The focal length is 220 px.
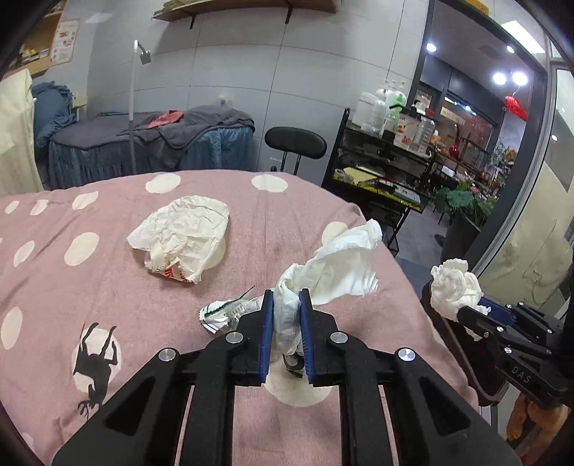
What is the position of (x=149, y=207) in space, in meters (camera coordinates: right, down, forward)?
(-0.220, -0.053, 0.297)

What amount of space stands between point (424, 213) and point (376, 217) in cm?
275.5

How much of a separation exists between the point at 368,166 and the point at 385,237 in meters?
0.282

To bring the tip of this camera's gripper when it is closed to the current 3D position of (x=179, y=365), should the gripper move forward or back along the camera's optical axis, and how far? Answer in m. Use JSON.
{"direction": "back", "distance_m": 0.068}

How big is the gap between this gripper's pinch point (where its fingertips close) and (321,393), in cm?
11.5

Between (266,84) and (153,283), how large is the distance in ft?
4.074

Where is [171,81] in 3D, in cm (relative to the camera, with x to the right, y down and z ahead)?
(-82.7, -112.9, 109.7)

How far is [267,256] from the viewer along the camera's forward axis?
27.5cm

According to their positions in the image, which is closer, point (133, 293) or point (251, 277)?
point (133, 293)

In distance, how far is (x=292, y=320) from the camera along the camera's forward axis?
0.379 ft

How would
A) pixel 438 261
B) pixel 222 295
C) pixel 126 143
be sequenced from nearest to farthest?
pixel 222 295
pixel 126 143
pixel 438 261

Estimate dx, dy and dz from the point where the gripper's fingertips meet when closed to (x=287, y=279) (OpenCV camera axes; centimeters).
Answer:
(0.0, -1.2, -0.3)

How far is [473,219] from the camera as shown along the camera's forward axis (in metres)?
1.577

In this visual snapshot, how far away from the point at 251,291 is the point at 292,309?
146 millimetres

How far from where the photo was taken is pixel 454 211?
1804mm

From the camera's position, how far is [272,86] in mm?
1023

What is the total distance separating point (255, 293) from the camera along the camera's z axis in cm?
25.0

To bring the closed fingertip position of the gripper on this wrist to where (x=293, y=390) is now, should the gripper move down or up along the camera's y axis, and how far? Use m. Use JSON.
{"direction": "down", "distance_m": 0.101}

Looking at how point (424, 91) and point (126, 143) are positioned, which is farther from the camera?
point (424, 91)

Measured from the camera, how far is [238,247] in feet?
0.902

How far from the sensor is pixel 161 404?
0.042m

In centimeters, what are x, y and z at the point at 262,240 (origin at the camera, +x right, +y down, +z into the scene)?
(-3.4, -0.1, 28.7)

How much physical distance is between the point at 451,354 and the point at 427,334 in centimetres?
4.7

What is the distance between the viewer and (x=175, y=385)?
0.179 ft

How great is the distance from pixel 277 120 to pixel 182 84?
0.772 m

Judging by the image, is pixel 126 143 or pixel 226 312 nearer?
pixel 226 312

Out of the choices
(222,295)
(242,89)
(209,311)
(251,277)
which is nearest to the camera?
(209,311)
